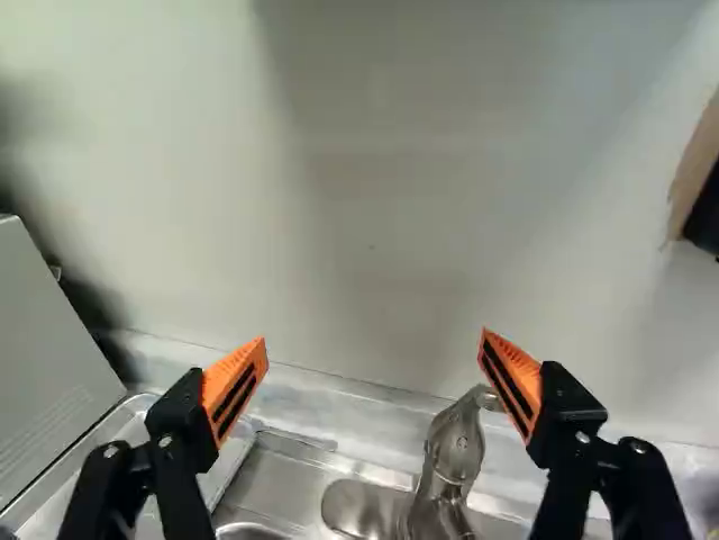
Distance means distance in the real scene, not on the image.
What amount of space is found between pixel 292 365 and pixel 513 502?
0.34m

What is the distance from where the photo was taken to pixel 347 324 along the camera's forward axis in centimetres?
32.9

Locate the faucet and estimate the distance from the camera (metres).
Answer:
[454,450], 0.215 metres

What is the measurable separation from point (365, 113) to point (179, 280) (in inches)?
12.76

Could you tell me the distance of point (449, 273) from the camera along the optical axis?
0.26 m

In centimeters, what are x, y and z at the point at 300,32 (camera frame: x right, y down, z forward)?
(-5.1, -18.5, 19.7)

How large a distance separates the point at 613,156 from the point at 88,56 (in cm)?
46.4

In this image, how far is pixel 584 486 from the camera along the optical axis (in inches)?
3.46

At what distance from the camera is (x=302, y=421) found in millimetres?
408

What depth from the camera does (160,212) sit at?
314 mm

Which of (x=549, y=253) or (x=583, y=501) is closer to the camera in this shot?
(x=583, y=501)

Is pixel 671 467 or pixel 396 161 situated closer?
pixel 396 161

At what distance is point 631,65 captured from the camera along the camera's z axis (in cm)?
16.3

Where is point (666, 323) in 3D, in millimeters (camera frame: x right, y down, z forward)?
(269, 38, 237)

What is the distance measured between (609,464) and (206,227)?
372 millimetres

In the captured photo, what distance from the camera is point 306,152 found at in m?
0.24

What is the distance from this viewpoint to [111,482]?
91mm

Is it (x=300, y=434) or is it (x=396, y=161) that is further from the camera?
(x=300, y=434)
